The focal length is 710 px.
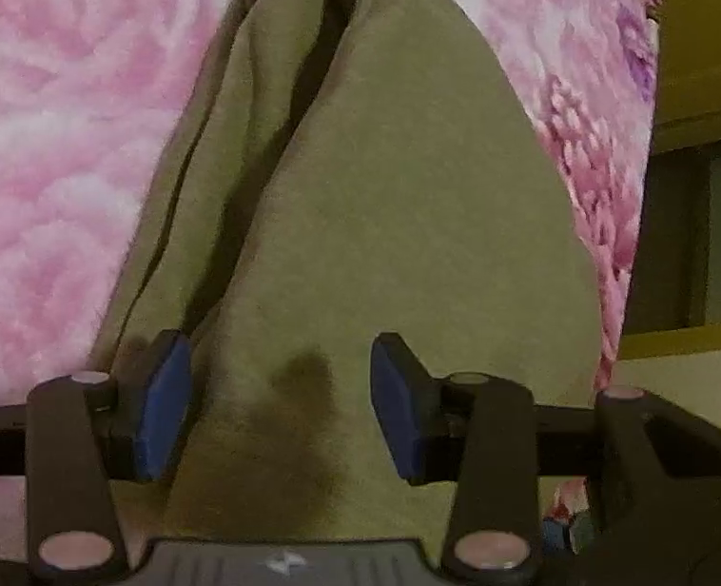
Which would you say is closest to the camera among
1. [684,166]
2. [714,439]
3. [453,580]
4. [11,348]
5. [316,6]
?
[453,580]

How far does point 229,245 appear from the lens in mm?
190

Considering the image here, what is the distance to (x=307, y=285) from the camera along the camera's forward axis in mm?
180

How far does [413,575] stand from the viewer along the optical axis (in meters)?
0.07

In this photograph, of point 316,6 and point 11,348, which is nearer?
point 11,348

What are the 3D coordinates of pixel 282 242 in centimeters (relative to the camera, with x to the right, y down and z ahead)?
(-1.9, -1.2, 17.6)

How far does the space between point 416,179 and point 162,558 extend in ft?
0.53

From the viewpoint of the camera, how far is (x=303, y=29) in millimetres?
203

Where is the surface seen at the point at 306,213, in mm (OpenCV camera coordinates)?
(-13, -20, 181)

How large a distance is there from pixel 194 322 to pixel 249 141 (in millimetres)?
54

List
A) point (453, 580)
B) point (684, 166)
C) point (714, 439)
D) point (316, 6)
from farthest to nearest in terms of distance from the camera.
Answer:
1. point (684, 166)
2. point (316, 6)
3. point (714, 439)
4. point (453, 580)

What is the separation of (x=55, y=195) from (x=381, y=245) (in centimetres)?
8.8

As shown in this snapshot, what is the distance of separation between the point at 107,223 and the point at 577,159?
0.31m

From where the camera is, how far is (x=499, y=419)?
0.10 metres

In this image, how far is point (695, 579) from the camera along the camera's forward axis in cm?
6.0

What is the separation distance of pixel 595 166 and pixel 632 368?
3.232 ft

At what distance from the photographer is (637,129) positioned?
509 millimetres

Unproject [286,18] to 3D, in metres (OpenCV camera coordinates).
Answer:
(-0.020, -0.078, 0.197)

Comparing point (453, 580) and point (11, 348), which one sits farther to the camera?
point (11, 348)

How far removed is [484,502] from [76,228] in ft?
0.40

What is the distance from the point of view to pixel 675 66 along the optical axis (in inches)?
56.34

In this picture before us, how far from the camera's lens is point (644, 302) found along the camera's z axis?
6.383 feet
